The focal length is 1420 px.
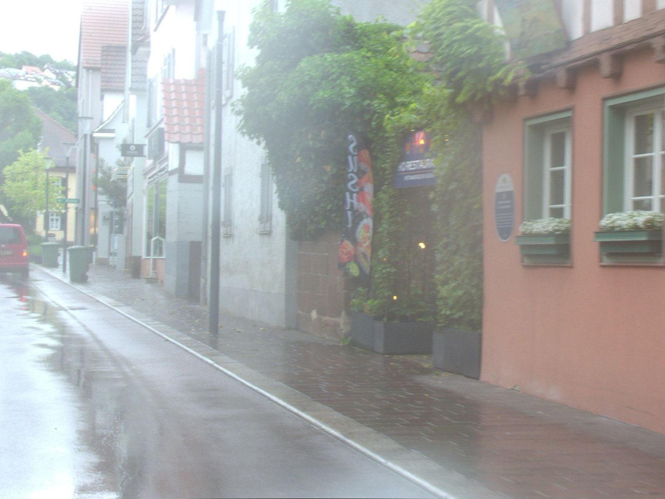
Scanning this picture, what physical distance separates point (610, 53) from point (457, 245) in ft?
14.3

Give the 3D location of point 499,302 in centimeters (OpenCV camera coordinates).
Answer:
(162, 51, 1379)

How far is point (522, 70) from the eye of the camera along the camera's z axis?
42.0 feet

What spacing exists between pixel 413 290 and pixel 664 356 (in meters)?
8.05

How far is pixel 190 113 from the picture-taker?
33.8 meters

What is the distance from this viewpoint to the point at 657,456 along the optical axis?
954 cm

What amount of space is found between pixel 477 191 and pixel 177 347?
5642mm

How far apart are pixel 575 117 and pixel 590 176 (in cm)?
64

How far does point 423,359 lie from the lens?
54.5ft

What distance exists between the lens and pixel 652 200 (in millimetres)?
11325

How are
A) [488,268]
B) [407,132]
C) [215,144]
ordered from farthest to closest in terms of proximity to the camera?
[215,144]
[407,132]
[488,268]

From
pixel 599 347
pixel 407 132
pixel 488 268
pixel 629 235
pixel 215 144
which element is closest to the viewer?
pixel 629 235

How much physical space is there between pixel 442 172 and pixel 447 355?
6.82 ft

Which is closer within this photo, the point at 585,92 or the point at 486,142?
the point at 585,92

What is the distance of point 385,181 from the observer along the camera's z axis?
17790 millimetres

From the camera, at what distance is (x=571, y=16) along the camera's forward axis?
11739mm

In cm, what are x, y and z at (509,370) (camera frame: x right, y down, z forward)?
(167, 113, 1348)

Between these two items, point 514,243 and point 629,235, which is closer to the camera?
point 629,235

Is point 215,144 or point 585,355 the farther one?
point 215,144

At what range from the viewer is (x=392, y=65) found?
702 inches

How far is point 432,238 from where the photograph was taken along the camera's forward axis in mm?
18535

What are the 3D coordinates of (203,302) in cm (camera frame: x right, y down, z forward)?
(-275, 113, 3024)

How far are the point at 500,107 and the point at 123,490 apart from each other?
6770mm
